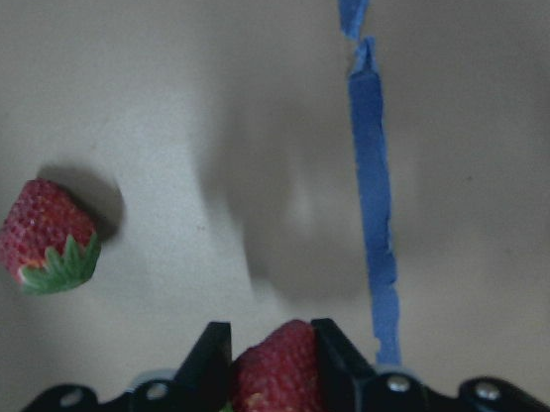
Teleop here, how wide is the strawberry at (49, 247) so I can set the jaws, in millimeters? 34
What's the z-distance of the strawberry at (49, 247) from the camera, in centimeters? 14.6
